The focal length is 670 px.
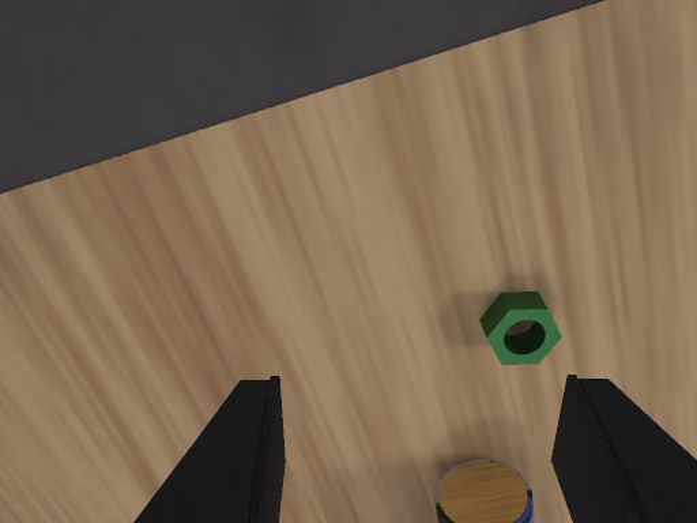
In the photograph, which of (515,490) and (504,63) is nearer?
(504,63)

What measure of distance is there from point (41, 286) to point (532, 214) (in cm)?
11.7

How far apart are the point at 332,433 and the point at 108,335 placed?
0.065 m

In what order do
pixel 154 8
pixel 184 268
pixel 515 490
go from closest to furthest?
pixel 154 8 → pixel 184 268 → pixel 515 490

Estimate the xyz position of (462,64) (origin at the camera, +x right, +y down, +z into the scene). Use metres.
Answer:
(0.024, -0.041, 0.139)

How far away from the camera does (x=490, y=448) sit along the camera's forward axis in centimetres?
19.0

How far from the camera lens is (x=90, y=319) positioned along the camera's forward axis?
164 mm

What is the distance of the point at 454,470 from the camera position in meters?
0.189

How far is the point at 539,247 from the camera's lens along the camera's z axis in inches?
6.31

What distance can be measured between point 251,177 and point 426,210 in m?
0.041

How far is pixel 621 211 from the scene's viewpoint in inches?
6.18

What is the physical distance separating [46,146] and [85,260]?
0.028 m

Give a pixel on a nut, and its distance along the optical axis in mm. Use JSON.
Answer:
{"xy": [527, 341], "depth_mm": 168}

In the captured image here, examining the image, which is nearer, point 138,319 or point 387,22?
point 387,22

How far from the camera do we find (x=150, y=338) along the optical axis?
16.7 centimetres

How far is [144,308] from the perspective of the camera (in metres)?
0.163

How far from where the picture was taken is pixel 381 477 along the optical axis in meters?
0.193

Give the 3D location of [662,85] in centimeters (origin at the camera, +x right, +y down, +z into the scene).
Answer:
(6.7, -3.8, 14.3)
